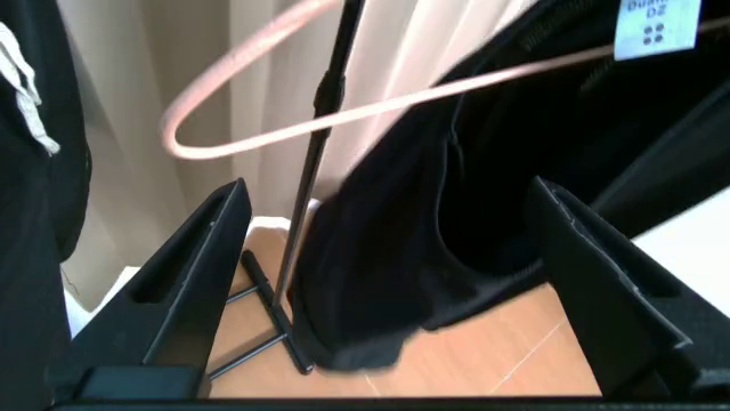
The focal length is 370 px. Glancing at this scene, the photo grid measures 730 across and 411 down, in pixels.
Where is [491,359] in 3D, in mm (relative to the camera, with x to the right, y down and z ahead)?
(422, 496, 1179)

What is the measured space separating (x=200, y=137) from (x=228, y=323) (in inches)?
21.98

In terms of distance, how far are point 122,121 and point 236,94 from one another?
189mm

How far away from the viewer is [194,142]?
74.1 centimetres

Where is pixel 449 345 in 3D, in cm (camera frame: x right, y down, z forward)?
(28.7, 44.6, 117.0)

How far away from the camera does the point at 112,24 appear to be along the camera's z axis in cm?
49.3

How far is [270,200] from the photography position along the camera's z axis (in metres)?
1.105

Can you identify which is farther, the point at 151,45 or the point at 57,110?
the point at 151,45

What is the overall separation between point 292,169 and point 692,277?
118.4cm

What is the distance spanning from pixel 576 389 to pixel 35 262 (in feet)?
4.718

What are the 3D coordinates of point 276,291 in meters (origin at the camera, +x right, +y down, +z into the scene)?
(-0.217, 0.224, 0.958)

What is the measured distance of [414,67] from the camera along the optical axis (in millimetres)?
914

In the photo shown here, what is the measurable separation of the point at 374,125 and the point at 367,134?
0.033m

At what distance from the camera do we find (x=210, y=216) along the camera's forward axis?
0.405 ft

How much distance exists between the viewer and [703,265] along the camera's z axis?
1.015m

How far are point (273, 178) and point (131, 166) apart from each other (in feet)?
1.257

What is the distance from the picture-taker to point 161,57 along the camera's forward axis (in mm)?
583

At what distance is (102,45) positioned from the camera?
490mm

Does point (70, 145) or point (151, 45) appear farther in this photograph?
point (151, 45)

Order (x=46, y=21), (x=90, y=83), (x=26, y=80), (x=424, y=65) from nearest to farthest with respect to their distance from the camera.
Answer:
(x=26, y=80)
(x=46, y=21)
(x=90, y=83)
(x=424, y=65)

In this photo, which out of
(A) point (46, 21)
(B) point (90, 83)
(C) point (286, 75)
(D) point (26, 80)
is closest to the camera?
(D) point (26, 80)

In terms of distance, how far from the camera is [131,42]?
0.538 metres

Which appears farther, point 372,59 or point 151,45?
point 372,59
